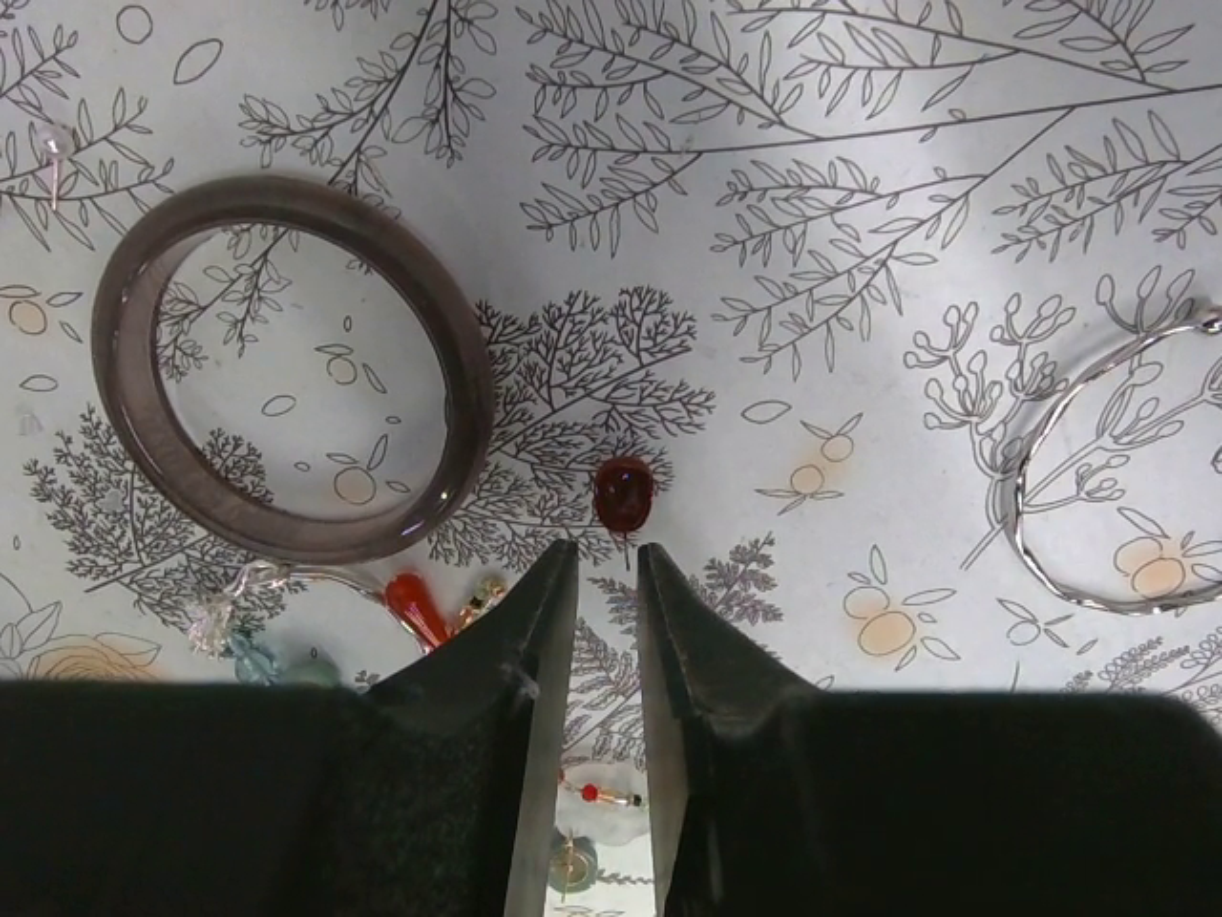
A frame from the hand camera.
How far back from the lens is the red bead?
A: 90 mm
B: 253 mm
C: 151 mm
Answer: C
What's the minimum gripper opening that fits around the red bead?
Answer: 12 mm
